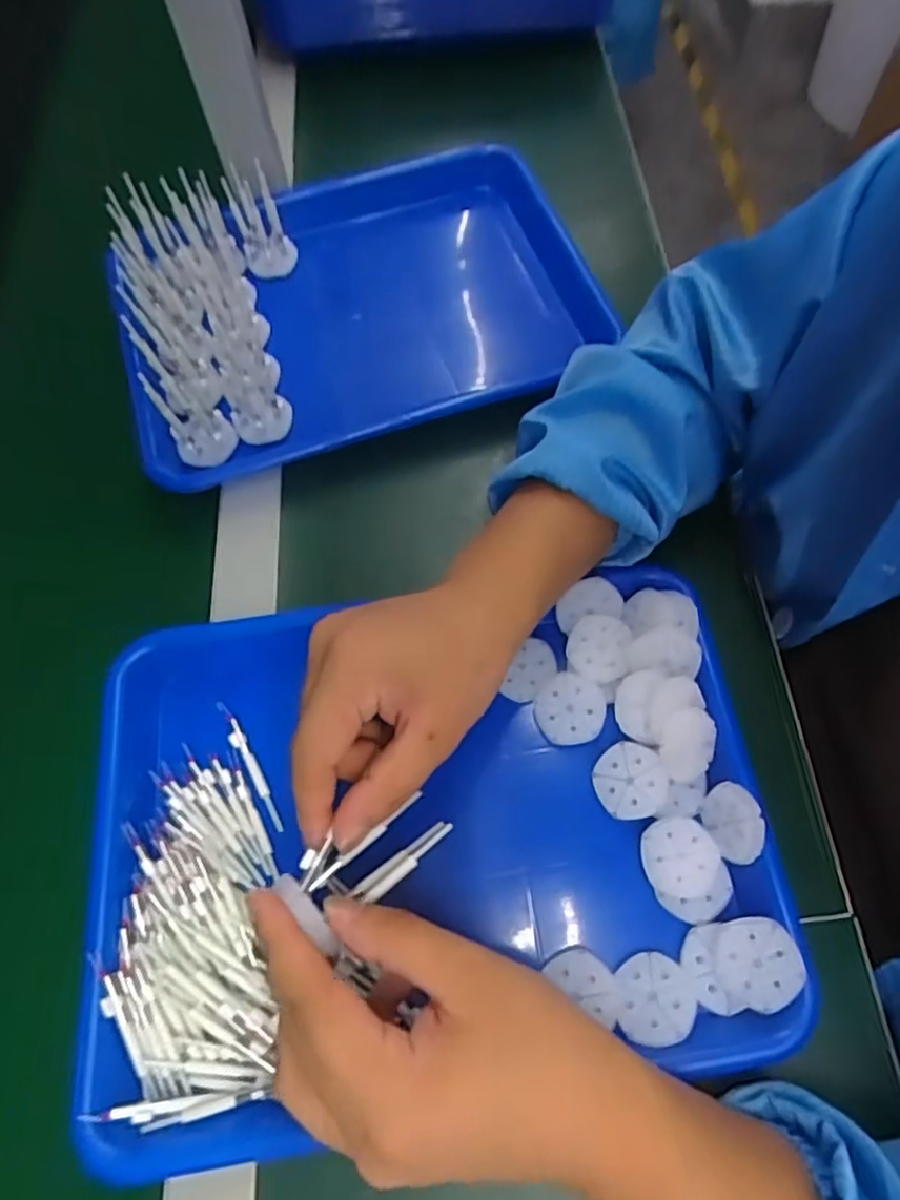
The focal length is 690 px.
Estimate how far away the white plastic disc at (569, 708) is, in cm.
38.3
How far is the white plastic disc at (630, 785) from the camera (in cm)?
36.2
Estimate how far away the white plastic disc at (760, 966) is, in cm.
32.2
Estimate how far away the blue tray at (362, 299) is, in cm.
52.2
